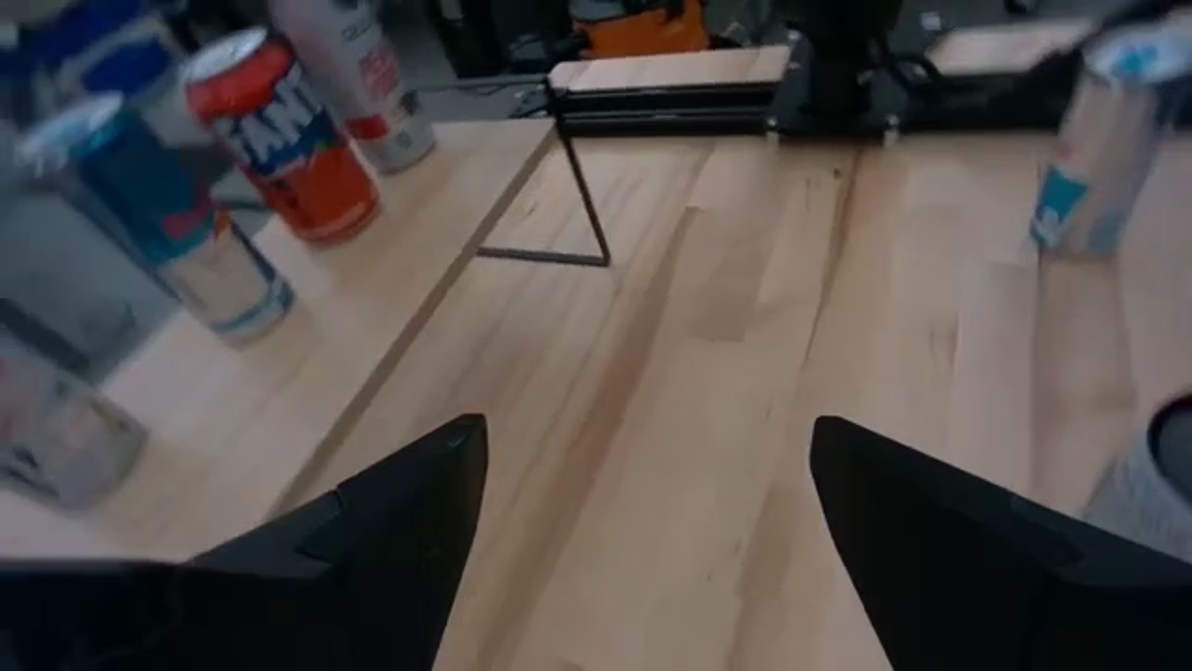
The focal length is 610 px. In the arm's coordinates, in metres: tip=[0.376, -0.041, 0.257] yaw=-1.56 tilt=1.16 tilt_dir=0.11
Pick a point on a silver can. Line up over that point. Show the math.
Silver can: at (1131, 86)
Spot straight below the gripper: below the image
Gap right in the image ~ 0.270 m
Gap up in the image ~ 0.272 m
Image right, in the arm's axes = (cos(yaw), sin(yaw)) = (cos(-1.56), sin(-1.56)) = (0.011, -1.000)
Image up, in the arm's axes = (-sin(yaw), cos(yaw)) = (1.000, 0.011)
Move = gap right * image right + gap up * image up = 0.270 * (0.011, -1.000) + 0.272 * (1.000, 0.011) = (0.275, -0.267) m
New position = tip + move = (0.376, -0.041) + (0.275, -0.267) = (0.651, -0.308) m
Length of the move = sqrt(0.275**2 + (-0.267)**2) = 0.383 m
Lined up to begin with (within 0.02 m)? 0.383 >= 0.02, so no
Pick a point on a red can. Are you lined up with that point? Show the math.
Red can: at (254, 101)
Spot straight below the gripper: below the image
Gap right in the image ~ -0.207 m
Gap up in the image ~ 0.266 m
Image right, in the arm's axes = (cos(yaw), sin(yaw)) = (cos(-1.56), sin(-1.56)) = (0.011, -1.000)
Image up, in the arm's axes = (-sin(yaw), cos(yaw)) = (1.000, 0.011)
Move = gap right * image right + gap up * image up = -0.207 * (0.011, -1.000) + 0.266 * (1.000, 0.011) = (0.264, 0.210) m
New position = tip + move = (0.376, -0.041) + (0.264, 0.210) = (0.640, 0.169) m
Length of the move = sqrt(0.264**2 + 0.210**2) = 0.337 m
Lined up (within 0.02 m)? 0.337 >= 0.02, so no
